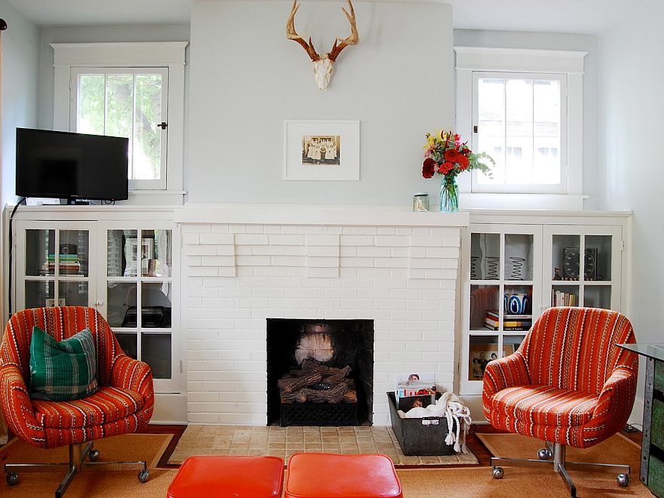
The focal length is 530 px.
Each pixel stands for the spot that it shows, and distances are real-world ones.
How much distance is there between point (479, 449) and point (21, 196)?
3225mm

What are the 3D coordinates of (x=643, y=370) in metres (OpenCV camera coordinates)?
(1.99, 0.77, 3.44)

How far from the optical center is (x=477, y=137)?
3.89 meters

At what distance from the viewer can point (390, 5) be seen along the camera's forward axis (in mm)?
3438

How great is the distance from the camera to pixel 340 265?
11.1 ft

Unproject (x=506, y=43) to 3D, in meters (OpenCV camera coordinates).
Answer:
(1.27, -1.50, 3.90)

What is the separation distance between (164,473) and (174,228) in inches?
58.5

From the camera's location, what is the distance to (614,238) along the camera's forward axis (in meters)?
3.60

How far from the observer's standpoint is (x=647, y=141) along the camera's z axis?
3429 mm

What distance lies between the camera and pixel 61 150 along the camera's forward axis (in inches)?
133

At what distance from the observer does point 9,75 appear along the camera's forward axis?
3.40 m

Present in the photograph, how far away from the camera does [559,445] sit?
276 centimetres

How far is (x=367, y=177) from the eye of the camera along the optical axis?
3.45 m

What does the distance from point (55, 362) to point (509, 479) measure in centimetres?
237

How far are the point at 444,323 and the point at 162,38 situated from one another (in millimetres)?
2806

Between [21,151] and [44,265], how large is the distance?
0.74 m

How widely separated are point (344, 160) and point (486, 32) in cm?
152

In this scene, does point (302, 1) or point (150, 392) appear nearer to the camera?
point (150, 392)

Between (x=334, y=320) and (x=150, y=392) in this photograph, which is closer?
(x=150, y=392)

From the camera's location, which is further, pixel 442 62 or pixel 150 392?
pixel 442 62

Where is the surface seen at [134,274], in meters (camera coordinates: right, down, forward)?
(-1.30, 0.17, 3.44)
